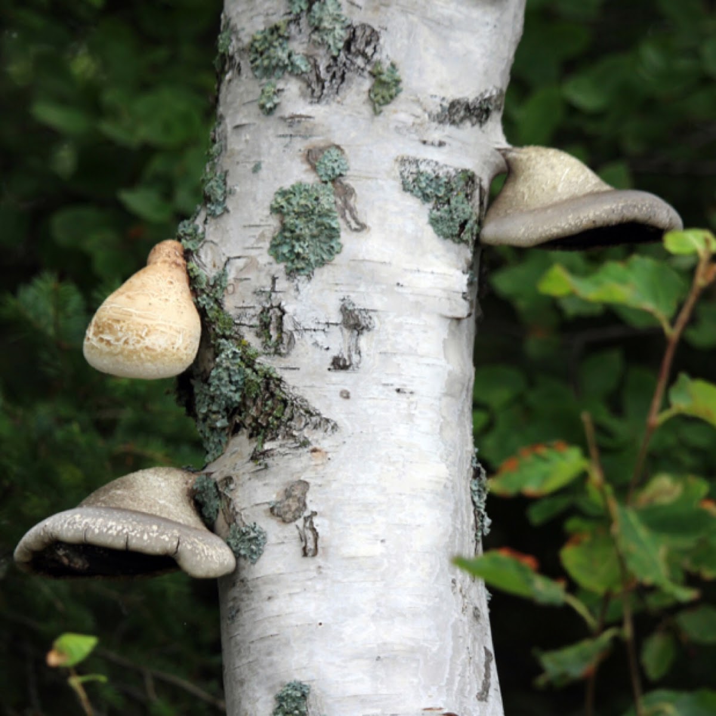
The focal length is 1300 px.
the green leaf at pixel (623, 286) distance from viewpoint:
68 cm
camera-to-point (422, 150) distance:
77 cm
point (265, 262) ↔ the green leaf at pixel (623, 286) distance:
21 cm
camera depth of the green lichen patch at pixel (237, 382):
75 cm
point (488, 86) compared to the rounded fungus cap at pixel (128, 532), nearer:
the rounded fungus cap at pixel (128, 532)
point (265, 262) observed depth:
75 cm
